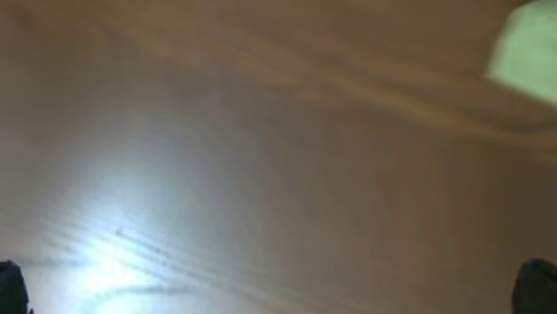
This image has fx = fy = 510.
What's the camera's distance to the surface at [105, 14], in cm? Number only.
39.2

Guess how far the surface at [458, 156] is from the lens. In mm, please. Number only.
394

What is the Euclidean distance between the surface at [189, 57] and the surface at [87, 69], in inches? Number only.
3.3

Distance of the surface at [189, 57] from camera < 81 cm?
yes

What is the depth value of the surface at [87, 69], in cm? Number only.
40.0

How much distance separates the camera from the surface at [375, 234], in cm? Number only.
40.8

